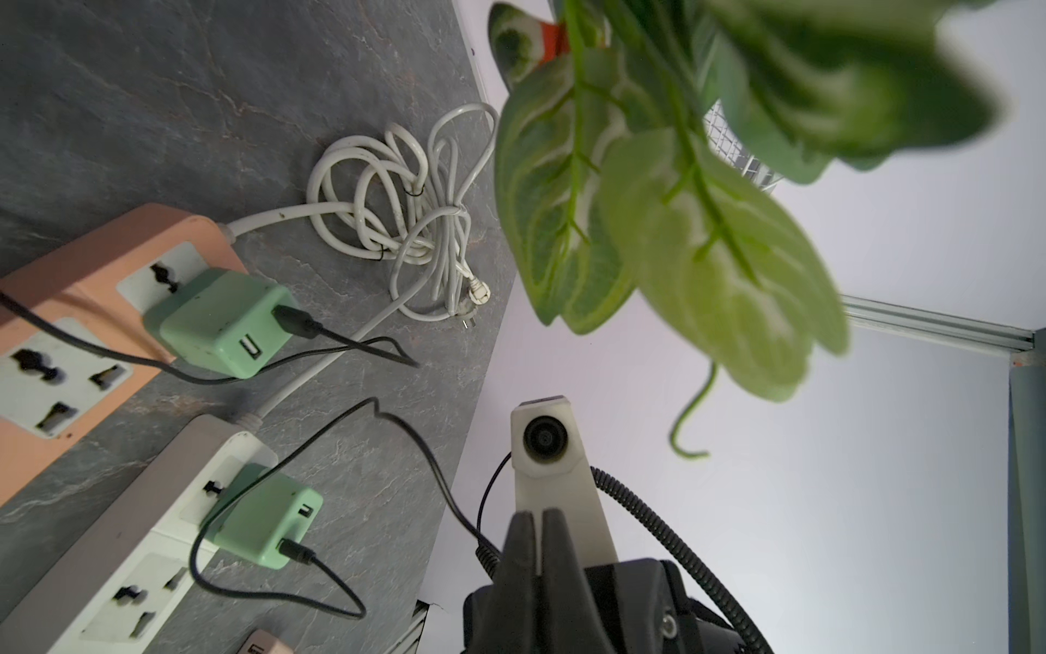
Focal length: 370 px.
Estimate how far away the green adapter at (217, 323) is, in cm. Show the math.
Physical span ~ 4.4 cm
Opposite edges: (204, 367), (234, 271)
Apparent span = sqrt((234 - 204)**2 + (367 - 271)**2) = 101 px
Depth = focal length * physical span / apparent span = 370 * 4.4 / 101 = 16.1 cm
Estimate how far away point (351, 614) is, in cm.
42.4
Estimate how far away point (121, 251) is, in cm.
15.2
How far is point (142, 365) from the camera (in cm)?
15.5
